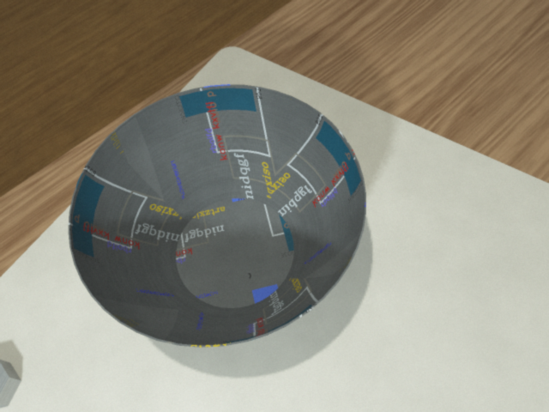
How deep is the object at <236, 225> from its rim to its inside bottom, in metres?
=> 0.091 m.
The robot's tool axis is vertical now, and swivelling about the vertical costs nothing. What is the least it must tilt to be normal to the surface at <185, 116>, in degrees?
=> 69 degrees.
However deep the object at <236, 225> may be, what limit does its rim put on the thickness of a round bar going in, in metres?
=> 0.198 m.
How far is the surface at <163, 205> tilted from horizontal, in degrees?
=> 56 degrees.
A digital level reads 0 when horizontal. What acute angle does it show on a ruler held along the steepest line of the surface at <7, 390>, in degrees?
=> 89 degrees.
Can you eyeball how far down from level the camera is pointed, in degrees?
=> 61 degrees.
